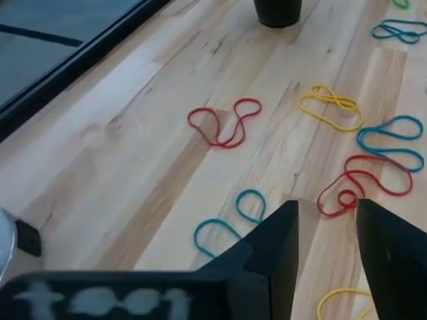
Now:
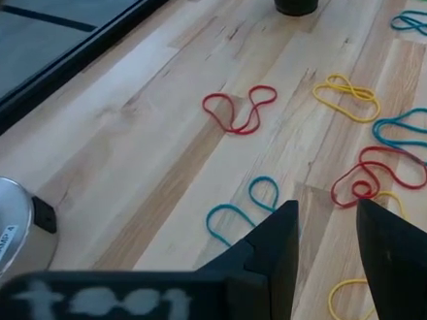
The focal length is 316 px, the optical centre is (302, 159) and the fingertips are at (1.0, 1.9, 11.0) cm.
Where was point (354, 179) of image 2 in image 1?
[339, 188]
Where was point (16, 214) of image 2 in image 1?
out of view
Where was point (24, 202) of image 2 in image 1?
[7, 226]
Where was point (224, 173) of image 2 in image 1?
[211, 187]
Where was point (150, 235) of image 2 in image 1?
[138, 252]
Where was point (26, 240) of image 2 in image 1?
[9, 265]
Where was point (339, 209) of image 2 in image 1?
[325, 219]
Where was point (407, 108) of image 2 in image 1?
[390, 115]
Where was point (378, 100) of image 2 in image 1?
[362, 109]
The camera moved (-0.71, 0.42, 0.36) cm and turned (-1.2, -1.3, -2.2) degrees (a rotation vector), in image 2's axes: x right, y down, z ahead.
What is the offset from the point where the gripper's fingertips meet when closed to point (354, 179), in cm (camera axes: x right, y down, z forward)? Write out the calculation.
Match in image 1: (339, 188)
Lens distortion: small
With the camera's turn undone = (339, 188) rotated by (1.2, 1.3, 2.2) degrees = (345, 183)
Parallax in x = 345 - 354 = -9 px, too small to triangulate
Depth by eye ≈ 29.1 cm
Right of the camera = (x - centre x) × depth / focal length = (354 - 302) × 29.1 / 316 = 4.8 cm
Down from the camera = (y - centre y) × depth / focal length = (179 - 159) × 29.1 / 316 = 1.8 cm
Offset = (right, down, depth) - fingertips = (4.8, 1.8, 29.1) - (1.0, 1.9, 11.0) = (3.8, -0.1, 18.1) cm
If I closed now, would that point be between the fingertips? no
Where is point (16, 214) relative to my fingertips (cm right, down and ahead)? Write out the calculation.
Match in image 1: out of view, so can't triangulate
Depth by eye ≈ 23.8 cm
Right of the camera ≈ -21.9 cm
Down from the camera ≈ 4.2 cm
Offset = (right, down, depth) - fingertips = (-21.9, 4.2, 23.8) - (1.0, 1.9, 11.0) = (-22.9, 2.3, 12.8) cm
If I closed now, would that point be between the fingertips? no
